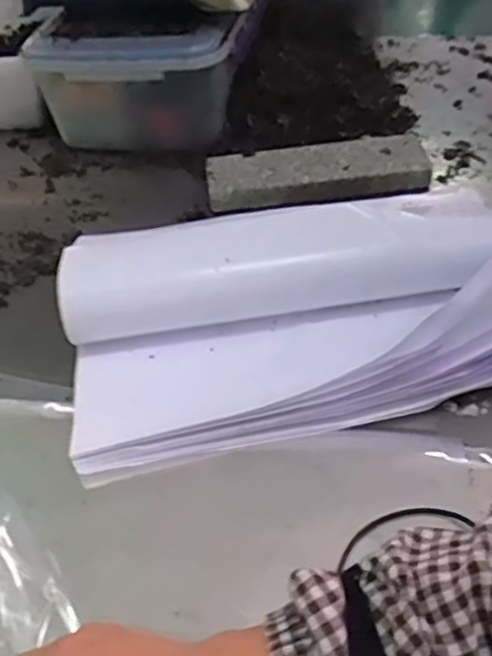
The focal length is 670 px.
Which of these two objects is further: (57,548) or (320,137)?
(320,137)

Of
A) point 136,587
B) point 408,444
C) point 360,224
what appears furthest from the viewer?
point 360,224

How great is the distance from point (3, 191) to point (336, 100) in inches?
20.31

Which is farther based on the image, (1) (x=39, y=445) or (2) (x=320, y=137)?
(2) (x=320, y=137)

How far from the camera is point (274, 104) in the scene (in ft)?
3.415

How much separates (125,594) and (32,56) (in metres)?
0.781

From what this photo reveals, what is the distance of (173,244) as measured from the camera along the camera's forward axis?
2.405ft

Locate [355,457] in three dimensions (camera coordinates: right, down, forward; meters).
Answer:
(0.100, 0.118, 0.606)

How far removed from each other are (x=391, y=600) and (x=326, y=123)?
0.839 m

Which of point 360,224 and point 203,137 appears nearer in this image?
point 360,224

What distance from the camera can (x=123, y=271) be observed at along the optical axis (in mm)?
719

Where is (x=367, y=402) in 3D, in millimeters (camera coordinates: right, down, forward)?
(115, 70, 629)

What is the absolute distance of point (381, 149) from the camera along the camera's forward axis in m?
0.957

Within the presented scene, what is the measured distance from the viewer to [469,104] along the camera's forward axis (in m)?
1.087

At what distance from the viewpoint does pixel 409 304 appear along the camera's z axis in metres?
0.736

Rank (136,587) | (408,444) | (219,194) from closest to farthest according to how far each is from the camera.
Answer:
(136,587), (408,444), (219,194)

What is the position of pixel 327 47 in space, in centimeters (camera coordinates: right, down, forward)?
(15.7, -53.3, 134.1)

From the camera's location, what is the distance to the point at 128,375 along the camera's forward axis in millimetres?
701

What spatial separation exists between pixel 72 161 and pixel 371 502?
2.413 feet

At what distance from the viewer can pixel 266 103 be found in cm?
103.9

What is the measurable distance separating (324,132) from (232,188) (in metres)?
0.229

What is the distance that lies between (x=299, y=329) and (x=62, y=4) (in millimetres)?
635

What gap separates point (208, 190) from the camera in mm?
938
